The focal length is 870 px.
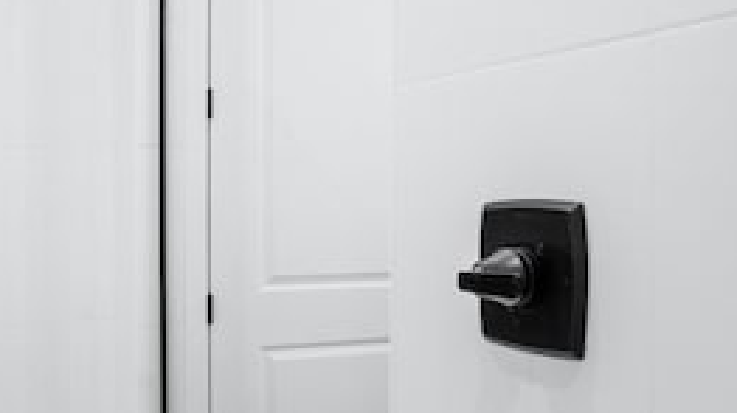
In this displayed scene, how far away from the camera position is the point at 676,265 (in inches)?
25.1

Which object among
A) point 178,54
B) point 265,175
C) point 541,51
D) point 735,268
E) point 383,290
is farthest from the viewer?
point 178,54

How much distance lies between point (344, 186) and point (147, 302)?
88cm

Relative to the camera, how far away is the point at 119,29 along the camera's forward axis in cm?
222

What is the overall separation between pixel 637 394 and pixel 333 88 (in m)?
0.88

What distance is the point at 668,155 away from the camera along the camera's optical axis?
0.64 m

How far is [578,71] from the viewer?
2.38 feet

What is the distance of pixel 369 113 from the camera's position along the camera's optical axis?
51.9 inches

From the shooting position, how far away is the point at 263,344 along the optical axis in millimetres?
1723

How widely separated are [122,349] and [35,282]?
274mm

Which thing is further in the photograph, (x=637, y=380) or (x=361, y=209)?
(x=361, y=209)

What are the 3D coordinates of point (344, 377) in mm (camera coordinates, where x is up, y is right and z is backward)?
(-285, -40, -1447)

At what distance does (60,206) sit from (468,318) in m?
1.58

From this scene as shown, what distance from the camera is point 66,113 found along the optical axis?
2.19 m

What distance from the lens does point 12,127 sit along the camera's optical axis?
2136mm

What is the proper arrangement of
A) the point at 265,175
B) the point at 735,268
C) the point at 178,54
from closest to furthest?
the point at 735,268 → the point at 265,175 → the point at 178,54

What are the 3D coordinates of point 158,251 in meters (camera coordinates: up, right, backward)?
(-0.11, -0.52, -2.14)

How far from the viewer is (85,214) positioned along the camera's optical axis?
2.21m

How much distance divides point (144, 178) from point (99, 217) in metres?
0.19

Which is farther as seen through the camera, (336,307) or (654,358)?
(336,307)

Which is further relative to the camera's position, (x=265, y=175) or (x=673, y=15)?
(x=265, y=175)

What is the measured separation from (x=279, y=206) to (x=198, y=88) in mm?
453

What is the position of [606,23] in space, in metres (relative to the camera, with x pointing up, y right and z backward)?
(0.15, 0.19, -0.70)
